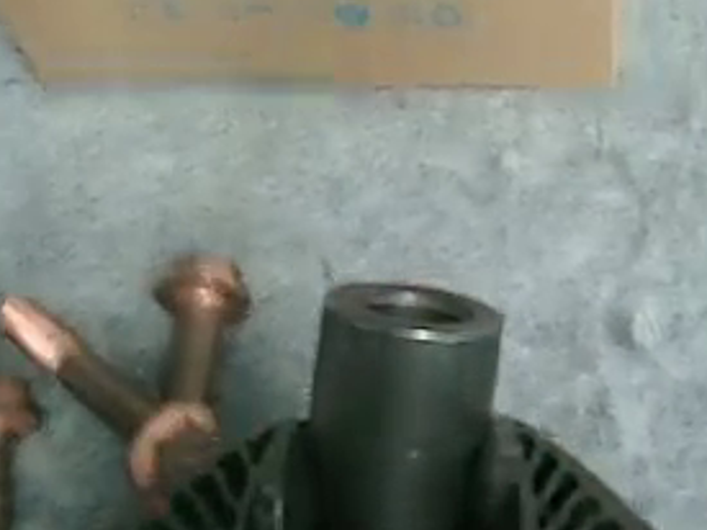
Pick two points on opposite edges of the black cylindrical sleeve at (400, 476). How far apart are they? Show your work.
Physical size ≈ 2.0 cm
Edges: (300, 457), (484, 492)
Size in the image = √((484 − 300)² + (492 − 457)²) = 187 px
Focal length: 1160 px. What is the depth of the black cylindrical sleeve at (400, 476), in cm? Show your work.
Depth = focal length × physical size ÷ size in the image = 1160 × 2.0 ÷ 187 = 12.4 cm
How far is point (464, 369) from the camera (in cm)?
11.6
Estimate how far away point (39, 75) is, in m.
0.301
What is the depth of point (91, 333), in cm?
25.8
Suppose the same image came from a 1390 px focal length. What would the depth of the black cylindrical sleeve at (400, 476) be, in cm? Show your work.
Depth = focal length × physical size ÷ size in the image = 1390 × 2.0 ÷ 187 = 14.9 cm
